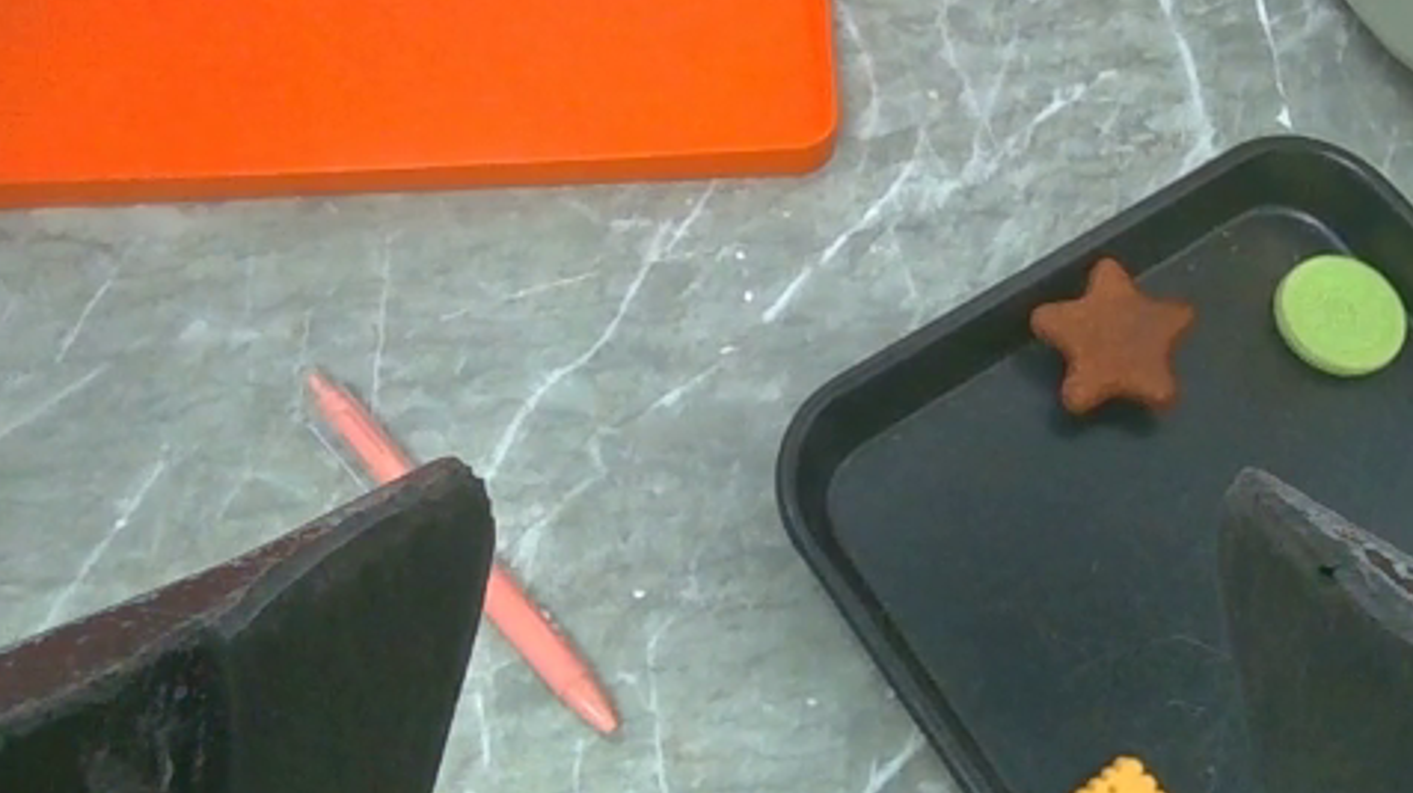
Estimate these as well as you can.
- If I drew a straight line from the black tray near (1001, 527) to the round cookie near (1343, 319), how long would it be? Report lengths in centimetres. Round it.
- Roughly 14 centimetres.
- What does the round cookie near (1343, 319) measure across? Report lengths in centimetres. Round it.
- Roughly 5 centimetres.
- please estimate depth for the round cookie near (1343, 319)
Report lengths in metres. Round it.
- Roughly 0.43 metres.
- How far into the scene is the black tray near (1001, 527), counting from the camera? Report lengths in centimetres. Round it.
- Roughly 39 centimetres.
